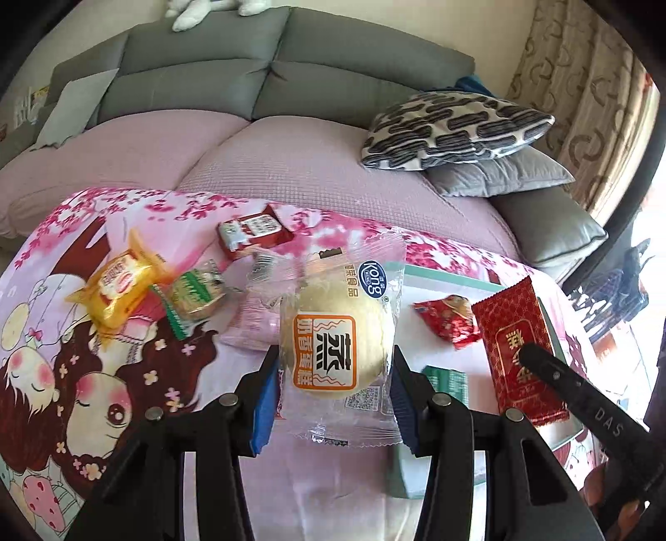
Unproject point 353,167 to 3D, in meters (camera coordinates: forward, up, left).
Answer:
(0.453, 0.229, -0.041)

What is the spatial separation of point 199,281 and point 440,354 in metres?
0.249

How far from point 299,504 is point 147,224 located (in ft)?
1.127

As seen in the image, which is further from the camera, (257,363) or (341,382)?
(257,363)

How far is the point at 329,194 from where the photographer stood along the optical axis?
39.6 cm

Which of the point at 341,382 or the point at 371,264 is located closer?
the point at 341,382

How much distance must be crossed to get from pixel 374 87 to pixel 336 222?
2.291 ft

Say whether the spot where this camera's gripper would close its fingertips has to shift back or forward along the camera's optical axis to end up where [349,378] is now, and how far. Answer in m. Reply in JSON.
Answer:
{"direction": "back", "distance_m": 0.038}

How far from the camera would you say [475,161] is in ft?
1.383

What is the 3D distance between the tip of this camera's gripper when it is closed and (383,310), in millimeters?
41

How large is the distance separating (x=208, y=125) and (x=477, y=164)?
0.722 m

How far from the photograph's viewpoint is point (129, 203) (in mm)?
275

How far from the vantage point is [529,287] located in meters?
0.158

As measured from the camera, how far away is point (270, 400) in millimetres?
87

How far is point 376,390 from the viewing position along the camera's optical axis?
9.8 cm

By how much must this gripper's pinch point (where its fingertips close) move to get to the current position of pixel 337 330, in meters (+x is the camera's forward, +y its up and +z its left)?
(-0.035, 0.018, -0.002)

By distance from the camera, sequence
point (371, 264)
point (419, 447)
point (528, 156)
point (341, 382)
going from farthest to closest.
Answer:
point (528, 156), point (371, 264), point (341, 382), point (419, 447)

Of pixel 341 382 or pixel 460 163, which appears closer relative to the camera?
pixel 341 382

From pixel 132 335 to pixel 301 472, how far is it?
0.607 feet

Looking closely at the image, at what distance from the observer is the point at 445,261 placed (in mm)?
344

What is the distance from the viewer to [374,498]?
14.5 cm

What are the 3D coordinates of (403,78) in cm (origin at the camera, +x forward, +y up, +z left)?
(67.8, 76.0, -26.0)

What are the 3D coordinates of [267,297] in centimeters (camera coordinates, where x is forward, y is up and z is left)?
(20.4, -0.9, 5.3)

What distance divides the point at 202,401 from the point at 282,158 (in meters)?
0.428

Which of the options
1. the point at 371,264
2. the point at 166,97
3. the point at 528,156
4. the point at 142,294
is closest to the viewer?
the point at 371,264

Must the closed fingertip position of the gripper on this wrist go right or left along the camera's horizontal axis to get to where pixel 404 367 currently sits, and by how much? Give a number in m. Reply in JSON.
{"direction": "right", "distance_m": 0.029}

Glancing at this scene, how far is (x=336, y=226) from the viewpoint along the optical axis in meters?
0.336
